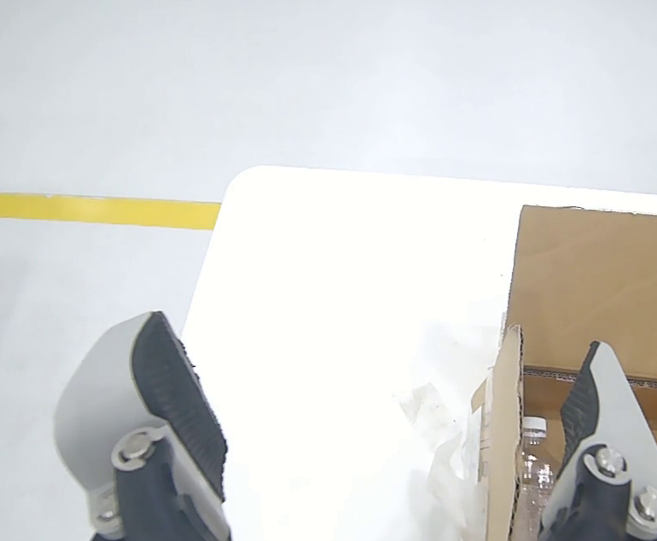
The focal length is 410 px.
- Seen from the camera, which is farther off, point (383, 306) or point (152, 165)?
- Point (152, 165)
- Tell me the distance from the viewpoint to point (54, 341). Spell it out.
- One hundred twenty-seven centimetres
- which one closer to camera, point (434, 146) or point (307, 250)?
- Point (307, 250)
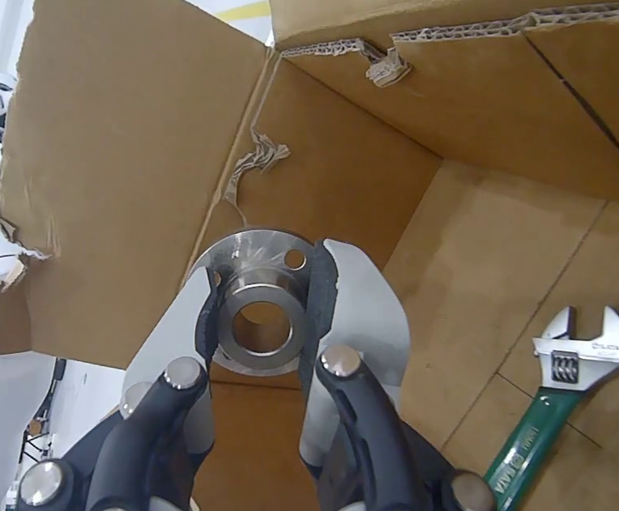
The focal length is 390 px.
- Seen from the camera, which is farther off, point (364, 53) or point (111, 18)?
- Point (111, 18)
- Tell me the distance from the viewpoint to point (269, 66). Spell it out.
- Twenty-one centimetres
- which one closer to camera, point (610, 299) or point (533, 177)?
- Point (610, 299)
